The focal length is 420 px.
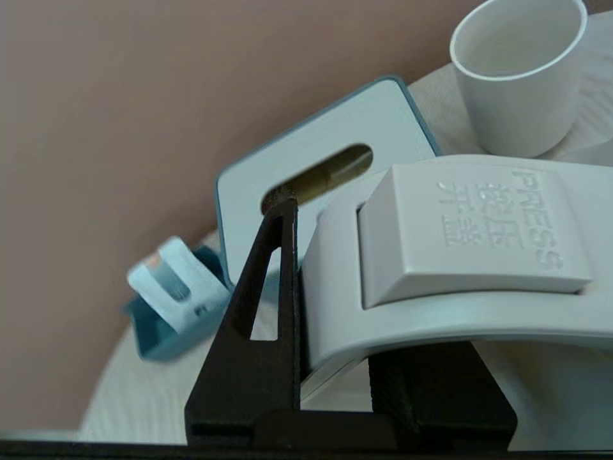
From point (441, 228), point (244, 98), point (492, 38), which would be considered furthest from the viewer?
point (244, 98)

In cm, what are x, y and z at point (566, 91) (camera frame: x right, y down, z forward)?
(16.9, -9.0, 27.7)

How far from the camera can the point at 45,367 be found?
20.13 inches

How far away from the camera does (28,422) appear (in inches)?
22.99

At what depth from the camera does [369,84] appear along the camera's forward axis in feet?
1.058

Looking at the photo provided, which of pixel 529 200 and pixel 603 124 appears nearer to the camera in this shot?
pixel 529 200

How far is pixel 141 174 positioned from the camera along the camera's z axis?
372 mm

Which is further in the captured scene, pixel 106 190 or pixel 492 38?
pixel 106 190

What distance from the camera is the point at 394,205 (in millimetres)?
71

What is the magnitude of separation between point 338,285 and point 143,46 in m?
0.282

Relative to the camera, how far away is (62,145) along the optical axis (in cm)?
32.1

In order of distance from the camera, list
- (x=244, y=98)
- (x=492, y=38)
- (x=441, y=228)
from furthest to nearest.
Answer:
(x=244, y=98) → (x=492, y=38) → (x=441, y=228)

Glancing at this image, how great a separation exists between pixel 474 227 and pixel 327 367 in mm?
40

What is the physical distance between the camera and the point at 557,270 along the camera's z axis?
68 mm

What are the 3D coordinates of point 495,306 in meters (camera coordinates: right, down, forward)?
(0.031, 0.012, 0.068)

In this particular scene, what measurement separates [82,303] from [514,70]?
478 mm

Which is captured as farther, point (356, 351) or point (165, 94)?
point (165, 94)

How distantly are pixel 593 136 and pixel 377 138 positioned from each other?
0.569 ft

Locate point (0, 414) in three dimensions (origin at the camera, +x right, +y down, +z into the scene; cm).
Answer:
(-41.5, 25.0, 54.4)

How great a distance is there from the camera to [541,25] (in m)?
0.287

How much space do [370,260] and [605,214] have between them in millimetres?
48

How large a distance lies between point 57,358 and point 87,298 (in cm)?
12.1

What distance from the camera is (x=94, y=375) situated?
0.564 metres
